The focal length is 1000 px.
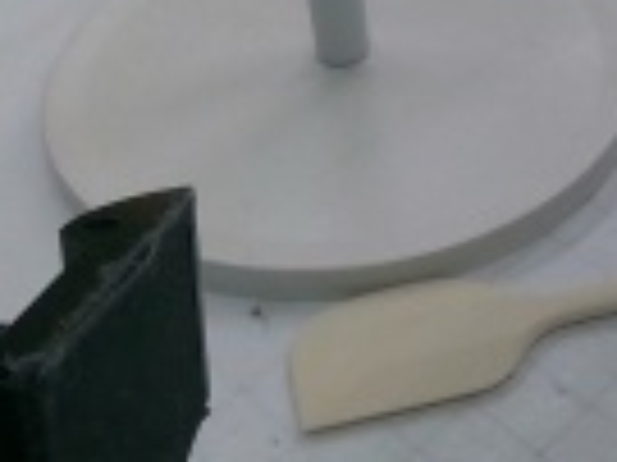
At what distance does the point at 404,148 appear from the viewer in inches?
12.31

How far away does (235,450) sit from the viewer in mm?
258

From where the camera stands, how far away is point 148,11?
0.39 meters

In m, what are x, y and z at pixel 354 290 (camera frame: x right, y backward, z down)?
(0.014, -0.285, 0.017)

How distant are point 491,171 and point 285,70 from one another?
89 mm

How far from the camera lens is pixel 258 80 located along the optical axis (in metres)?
0.35

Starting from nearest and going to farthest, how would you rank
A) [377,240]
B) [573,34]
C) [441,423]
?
[441,423] → [377,240] → [573,34]

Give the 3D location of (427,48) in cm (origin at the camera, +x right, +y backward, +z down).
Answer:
(4.3, -34.8, -6.5)

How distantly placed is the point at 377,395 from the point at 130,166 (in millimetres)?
117

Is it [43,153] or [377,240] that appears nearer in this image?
[377,240]

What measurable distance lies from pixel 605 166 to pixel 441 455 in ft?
0.37

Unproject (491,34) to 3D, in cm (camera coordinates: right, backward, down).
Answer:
(6.6, -34.9, -7.0)

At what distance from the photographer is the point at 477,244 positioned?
28.3cm

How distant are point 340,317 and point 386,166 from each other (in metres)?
0.06

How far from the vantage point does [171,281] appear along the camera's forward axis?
0.10 meters

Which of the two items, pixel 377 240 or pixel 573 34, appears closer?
pixel 377 240

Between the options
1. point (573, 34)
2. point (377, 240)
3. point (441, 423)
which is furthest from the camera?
point (573, 34)

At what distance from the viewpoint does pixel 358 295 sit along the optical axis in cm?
28.5

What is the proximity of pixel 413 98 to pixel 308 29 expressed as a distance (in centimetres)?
5.7

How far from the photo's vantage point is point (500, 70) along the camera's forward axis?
334 mm

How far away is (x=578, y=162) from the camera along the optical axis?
0.975ft

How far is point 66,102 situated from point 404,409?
17.0cm
